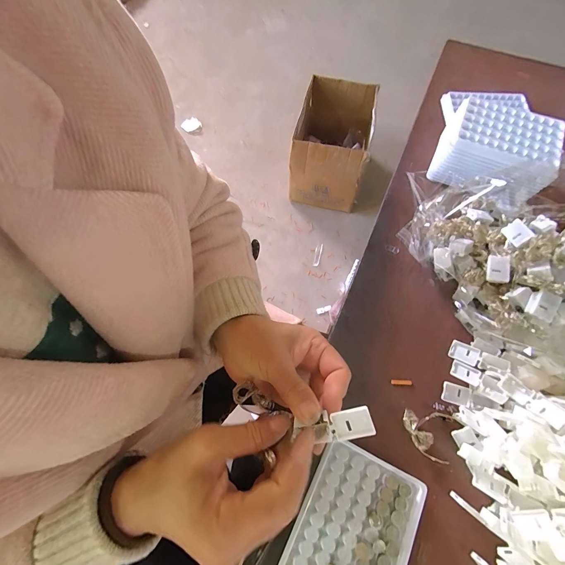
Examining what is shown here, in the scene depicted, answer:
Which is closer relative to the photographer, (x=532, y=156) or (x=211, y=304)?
(x=211, y=304)

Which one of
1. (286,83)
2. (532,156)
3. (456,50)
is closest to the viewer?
(532,156)

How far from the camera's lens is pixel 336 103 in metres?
1.271

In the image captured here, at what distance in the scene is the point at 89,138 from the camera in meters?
0.192

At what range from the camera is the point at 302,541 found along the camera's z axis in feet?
0.865

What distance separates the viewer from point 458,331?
348 mm

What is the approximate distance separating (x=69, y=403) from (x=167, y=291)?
0.096 m

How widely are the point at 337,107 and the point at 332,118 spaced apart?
6.0 centimetres

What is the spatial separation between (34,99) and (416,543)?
0.443 m

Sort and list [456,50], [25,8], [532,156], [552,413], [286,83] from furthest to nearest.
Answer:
[286,83]
[456,50]
[532,156]
[552,413]
[25,8]

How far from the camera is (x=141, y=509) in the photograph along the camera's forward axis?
0.193 meters

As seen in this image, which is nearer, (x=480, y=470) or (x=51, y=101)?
(x=51, y=101)

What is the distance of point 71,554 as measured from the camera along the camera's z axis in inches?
7.55

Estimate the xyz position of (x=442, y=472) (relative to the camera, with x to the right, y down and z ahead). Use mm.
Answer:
(158, 188, 293)

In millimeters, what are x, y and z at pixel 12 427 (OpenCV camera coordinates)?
(-136, 73, 149)

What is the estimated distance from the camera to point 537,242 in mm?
283

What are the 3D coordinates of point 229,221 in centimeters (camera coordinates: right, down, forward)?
(-6.4, -7.2, 35.4)

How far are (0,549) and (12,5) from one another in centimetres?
32.8

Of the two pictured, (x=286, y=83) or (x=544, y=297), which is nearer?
(x=544, y=297)

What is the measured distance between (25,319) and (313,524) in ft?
0.925

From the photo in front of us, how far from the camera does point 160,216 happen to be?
0.730 feet

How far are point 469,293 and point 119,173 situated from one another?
0.359 metres

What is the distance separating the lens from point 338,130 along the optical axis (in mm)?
1356
